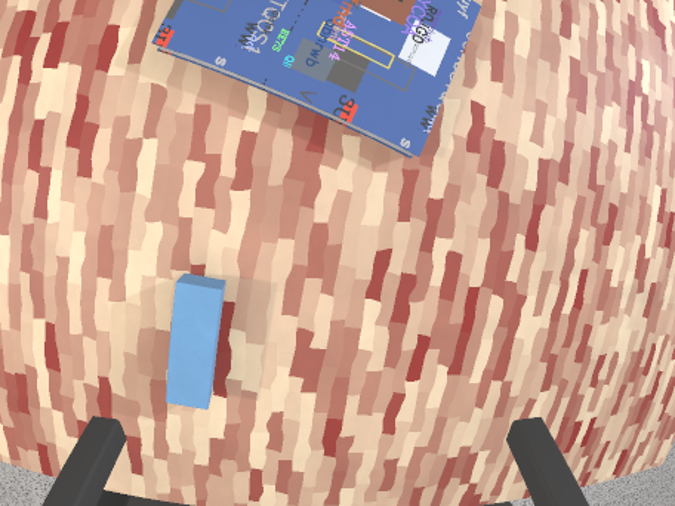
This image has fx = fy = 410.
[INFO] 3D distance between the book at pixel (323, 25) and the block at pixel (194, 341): 24.5 centimeters.
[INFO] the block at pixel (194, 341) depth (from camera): 27.6 centimeters.
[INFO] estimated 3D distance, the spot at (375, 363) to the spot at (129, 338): 20.3 centimeters.
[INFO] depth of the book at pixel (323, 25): 27.1 centimeters.
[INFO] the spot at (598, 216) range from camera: 35.6 centimeters.
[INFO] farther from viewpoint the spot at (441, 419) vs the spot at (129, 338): The spot at (441, 419).
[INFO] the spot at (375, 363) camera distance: 33.6 centimeters.
